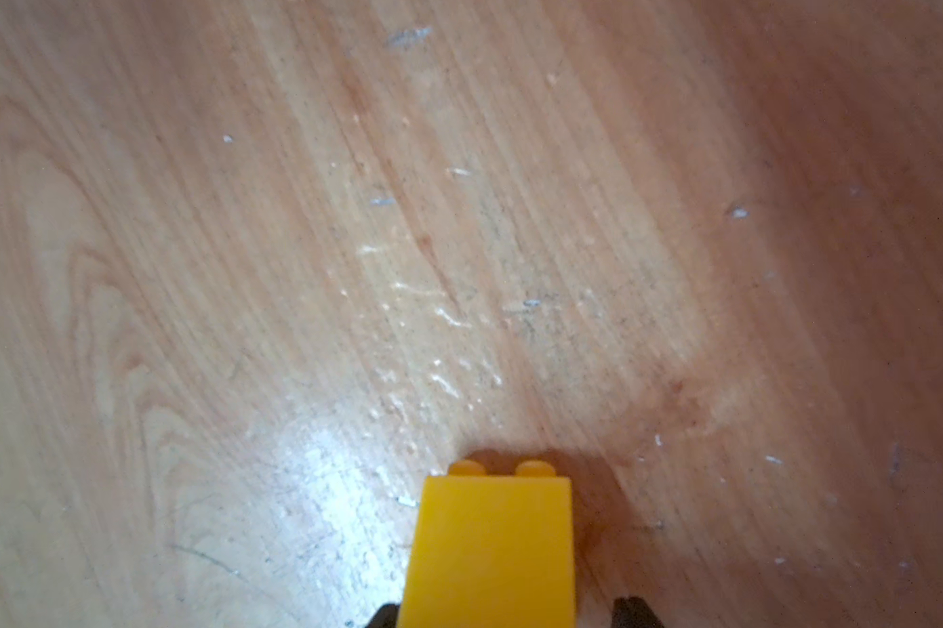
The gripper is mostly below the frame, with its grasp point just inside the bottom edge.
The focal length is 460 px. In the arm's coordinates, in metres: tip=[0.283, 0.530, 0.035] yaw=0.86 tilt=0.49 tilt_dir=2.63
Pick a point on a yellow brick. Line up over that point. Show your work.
Yellow brick: pixel (494, 568)
Spot straight below the gripper: (520, 587)
Gap right in the image ≈ -0.002 m
Gap up in the image ≈ 0.016 m
Image right, in the arm's axes = (cos(yaw), sin(yaw)) = (cos(0.86), sin(0.86)) = (0.652, 0.758)
Image up, in the arm's axes = (-sin(yaw), cos(yaw)) = (-0.758, 0.652)
Move = gap right × image right + gap up × image up = -0.002 × (0.652, 0.758) + 0.016 × (-0.758, 0.652) = (-0.013, 0.009) m
Target = tip + move = (0.283, 0.530) + (-0.013, 0.009) = (0.270, 0.539) m
Length of the move = √((-0.013)² + 0.009²) = 0.016 m
Lined up before the move (within 0.02 m)? 0.016 < 0.02, so yes
